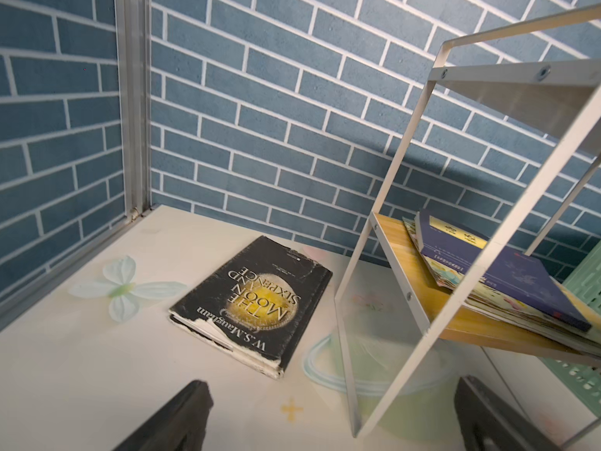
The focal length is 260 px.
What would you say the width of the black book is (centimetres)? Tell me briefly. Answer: In reality, the black book is 14.9 centimetres wide.
